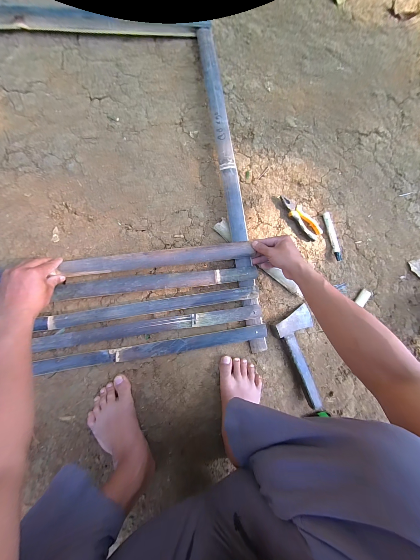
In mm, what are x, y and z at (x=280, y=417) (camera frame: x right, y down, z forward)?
(104, 204, 304)

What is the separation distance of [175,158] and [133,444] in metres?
0.700

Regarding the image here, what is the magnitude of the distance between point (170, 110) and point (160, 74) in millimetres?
109

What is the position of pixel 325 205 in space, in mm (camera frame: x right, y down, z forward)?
(345, -225, 616)

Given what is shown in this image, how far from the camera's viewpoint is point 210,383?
1.677 ft

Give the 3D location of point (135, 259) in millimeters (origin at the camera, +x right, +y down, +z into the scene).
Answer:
(-178, -48, 487)

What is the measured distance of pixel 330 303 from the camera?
1.238ft

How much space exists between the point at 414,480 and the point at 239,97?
81.8cm

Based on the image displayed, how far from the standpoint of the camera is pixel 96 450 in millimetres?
490

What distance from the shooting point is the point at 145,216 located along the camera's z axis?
0.538 m

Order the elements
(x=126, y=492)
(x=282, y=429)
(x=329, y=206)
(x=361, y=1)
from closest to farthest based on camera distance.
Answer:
(x=282, y=429), (x=126, y=492), (x=329, y=206), (x=361, y=1)

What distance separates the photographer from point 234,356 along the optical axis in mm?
525

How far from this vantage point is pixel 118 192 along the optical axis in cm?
53.7

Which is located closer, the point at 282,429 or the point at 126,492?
the point at 282,429

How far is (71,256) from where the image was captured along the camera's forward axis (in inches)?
19.77

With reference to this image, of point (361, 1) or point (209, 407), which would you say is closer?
point (209, 407)

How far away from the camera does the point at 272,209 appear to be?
58.6 centimetres

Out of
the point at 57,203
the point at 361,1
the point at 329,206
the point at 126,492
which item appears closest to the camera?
the point at 126,492

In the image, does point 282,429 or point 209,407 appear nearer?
point 282,429

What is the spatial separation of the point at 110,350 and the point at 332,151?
0.848 metres

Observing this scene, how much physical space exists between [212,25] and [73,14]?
361 millimetres

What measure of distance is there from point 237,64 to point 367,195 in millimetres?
559

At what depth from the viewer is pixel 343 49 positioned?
0.669m
